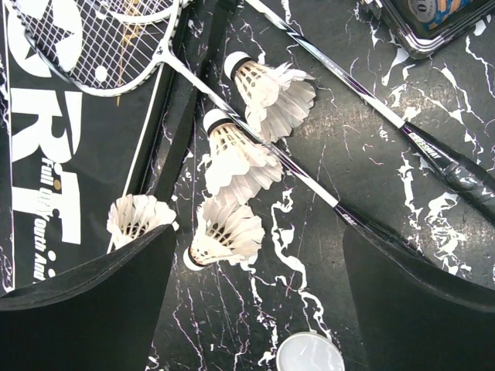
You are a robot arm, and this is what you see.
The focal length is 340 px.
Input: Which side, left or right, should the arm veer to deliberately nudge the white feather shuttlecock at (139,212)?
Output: left
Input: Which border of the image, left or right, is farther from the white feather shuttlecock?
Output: right
